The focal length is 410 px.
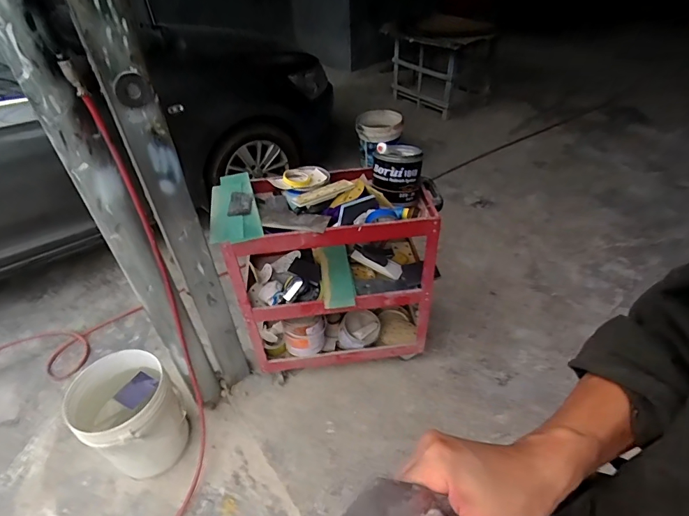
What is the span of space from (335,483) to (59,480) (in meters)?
0.974

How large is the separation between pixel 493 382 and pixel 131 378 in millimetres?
1332

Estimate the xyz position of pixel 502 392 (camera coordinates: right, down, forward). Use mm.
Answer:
(603, 517, 1583)

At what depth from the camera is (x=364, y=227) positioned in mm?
1197

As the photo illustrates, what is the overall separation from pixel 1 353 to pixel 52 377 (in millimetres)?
346

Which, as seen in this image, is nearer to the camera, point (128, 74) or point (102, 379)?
point (128, 74)

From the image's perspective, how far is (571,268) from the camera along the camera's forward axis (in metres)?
2.056

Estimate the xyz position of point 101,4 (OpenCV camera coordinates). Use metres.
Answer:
(-0.475, -0.496, 0.786)

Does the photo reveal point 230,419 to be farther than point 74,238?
No

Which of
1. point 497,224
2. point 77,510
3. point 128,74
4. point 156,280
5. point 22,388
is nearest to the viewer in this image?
point 128,74

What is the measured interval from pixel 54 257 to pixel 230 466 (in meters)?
1.439

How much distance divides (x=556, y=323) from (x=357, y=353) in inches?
36.05

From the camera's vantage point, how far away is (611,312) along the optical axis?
1.914 m

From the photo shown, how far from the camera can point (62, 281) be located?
7.005 feet

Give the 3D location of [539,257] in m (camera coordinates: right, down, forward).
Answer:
(1.018, -0.001, 2.164)

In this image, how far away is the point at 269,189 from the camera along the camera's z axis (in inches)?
55.98

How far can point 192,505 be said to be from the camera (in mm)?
1332

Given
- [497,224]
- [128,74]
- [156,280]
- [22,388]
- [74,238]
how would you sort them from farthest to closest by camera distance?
[497,224] → [74,238] → [22,388] → [156,280] → [128,74]

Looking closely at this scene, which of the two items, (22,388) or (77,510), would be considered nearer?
(77,510)

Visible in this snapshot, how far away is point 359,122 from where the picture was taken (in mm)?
2846

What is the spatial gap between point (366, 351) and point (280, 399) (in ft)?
1.286

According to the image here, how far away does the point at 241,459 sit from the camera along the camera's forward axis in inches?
56.93

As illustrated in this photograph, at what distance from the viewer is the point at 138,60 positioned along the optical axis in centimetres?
85.3
